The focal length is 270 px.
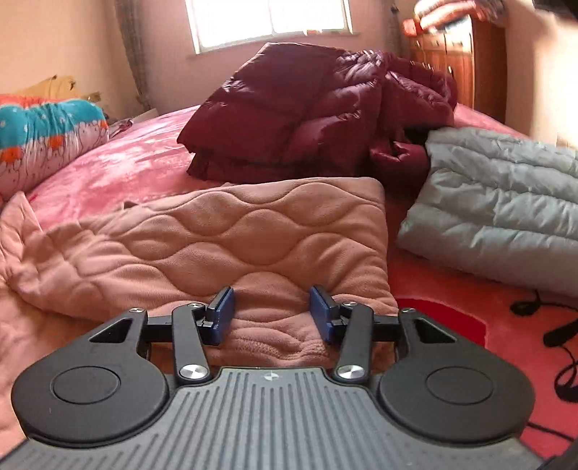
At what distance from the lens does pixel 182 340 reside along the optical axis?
0.070 metres

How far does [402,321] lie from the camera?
0.078 metres

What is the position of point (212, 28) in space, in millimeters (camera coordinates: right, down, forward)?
(-578, -1740, 1780)

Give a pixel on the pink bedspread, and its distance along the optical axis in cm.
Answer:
(119, 170), 48.9 cm

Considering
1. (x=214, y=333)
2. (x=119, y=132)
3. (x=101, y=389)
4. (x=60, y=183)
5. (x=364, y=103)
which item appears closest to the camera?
(x=101, y=389)

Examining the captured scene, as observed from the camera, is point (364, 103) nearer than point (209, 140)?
Yes

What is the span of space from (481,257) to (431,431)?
0.154m

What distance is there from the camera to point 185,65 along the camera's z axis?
1.897 meters

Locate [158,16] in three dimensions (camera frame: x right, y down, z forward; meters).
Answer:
(-1.058, -1.872, 1.604)

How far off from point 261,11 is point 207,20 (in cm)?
46.8

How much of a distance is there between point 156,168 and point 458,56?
1643 millimetres

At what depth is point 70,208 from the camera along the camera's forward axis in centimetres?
39.7

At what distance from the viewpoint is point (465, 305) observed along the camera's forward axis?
0.461 ft

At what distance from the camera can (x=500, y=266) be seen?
13.4cm

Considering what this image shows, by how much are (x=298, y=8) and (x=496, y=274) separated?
2.442 metres

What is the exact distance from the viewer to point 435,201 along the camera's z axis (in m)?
0.173

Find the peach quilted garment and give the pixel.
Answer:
(217, 246)

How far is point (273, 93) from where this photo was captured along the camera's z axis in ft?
1.084

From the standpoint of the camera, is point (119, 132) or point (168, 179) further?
point (119, 132)
